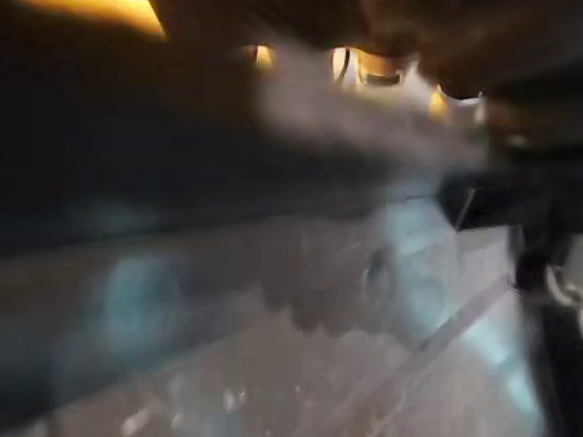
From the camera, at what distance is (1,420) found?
0.074 meters

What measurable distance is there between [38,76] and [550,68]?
0.094 m

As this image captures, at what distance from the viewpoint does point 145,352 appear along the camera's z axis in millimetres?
94

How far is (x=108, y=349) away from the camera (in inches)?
3.50

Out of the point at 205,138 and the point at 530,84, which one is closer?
the point at 530,84

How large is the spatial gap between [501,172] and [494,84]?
0.158ft

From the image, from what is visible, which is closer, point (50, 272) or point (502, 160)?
point (50, 272)

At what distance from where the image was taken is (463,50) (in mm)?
84

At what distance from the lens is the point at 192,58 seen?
8.6 cm

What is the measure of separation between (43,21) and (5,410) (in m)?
0.070

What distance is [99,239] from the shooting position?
0.305ft

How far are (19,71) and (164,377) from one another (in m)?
0.069

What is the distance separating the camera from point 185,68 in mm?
87

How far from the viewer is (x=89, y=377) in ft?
0.280

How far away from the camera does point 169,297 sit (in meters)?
0.100

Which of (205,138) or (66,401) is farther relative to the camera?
(205,138)

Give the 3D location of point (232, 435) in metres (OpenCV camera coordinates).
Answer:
(-0.015, 0.057, 0.102)

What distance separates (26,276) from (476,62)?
10.2 centimetres

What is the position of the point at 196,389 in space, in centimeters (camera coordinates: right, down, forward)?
(-2.3, 4.3, 9.9)

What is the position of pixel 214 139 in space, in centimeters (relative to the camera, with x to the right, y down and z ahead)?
(-2.0, -2.1, 10.9)
